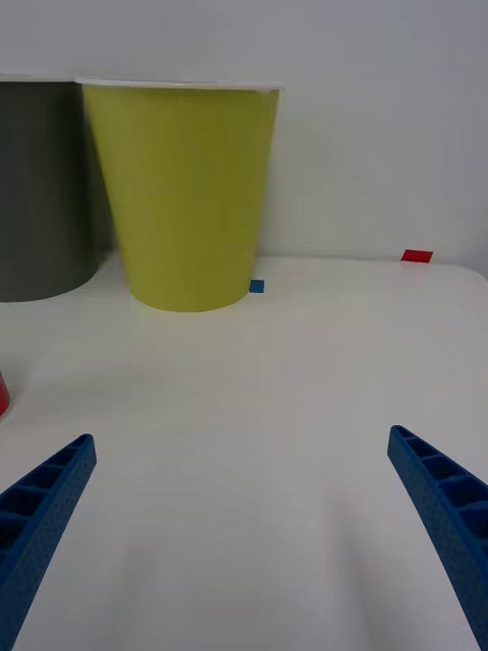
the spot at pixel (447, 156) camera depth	0.524 meters.
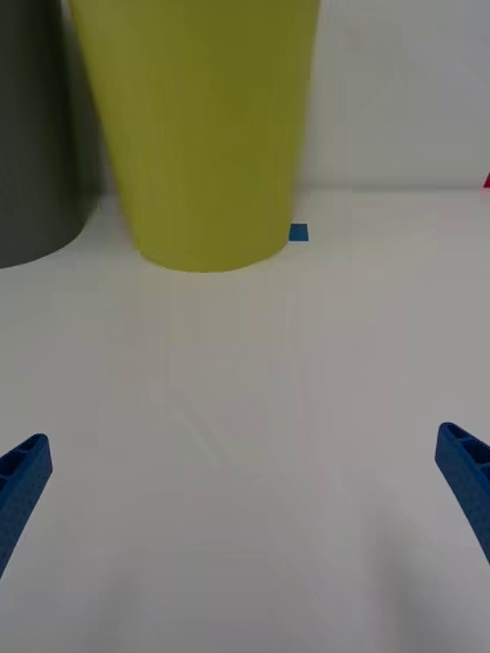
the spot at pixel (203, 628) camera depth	0.225 meters.
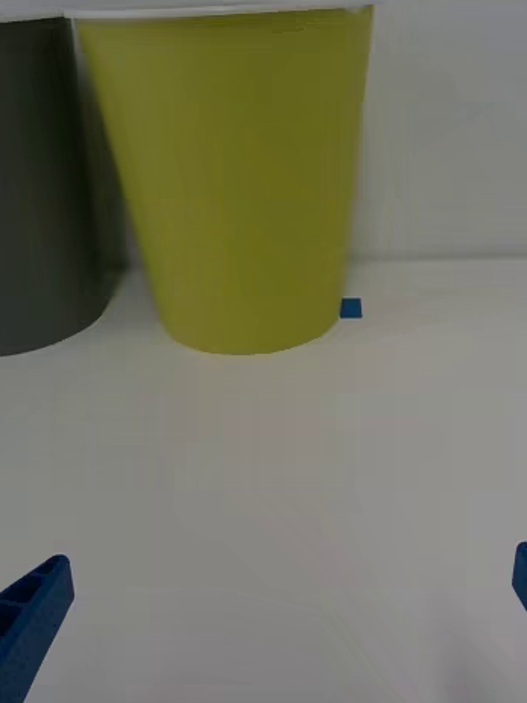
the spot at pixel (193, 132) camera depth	0.367 meters.
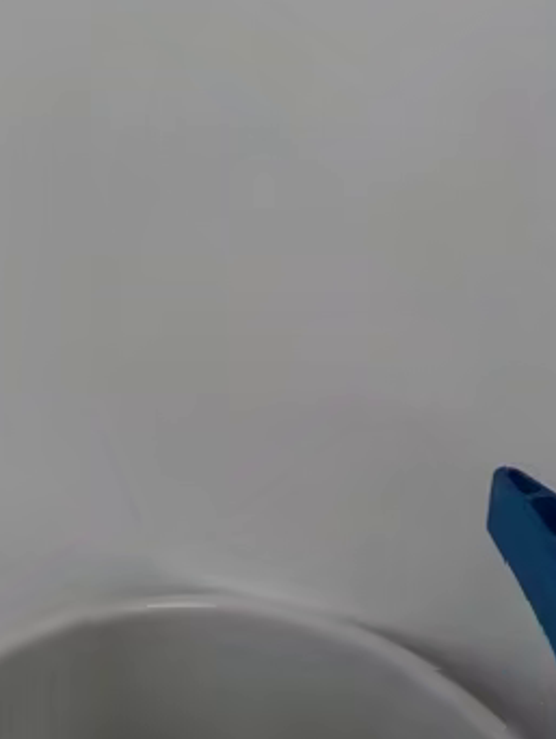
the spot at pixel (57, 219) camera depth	0.245 meters.
